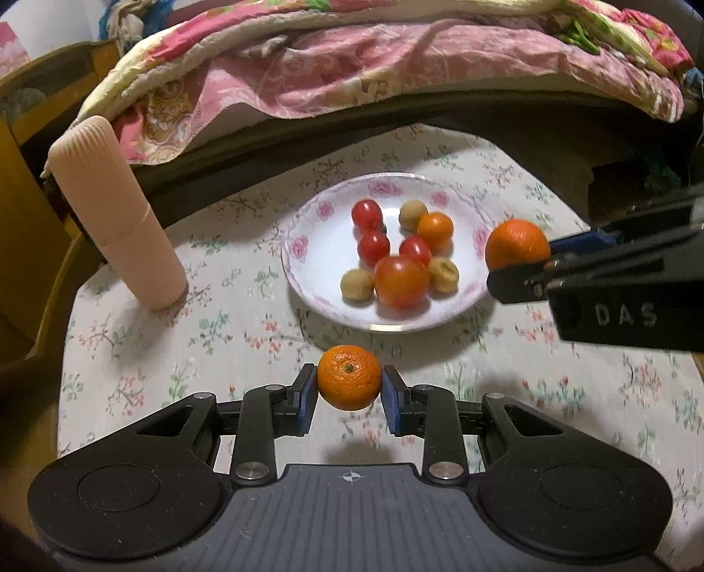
> Give me the range from the camera to the spot at 279,26.
0.266 metres.
> closer one? the spot at 240,432 / the spot at 384,98
The spot at 240,432.
> Depth to the spot at 511,267, please.
0.142 metres.
> Tell me the distance between the camera and the spot at 110,146.
0.176 metres.
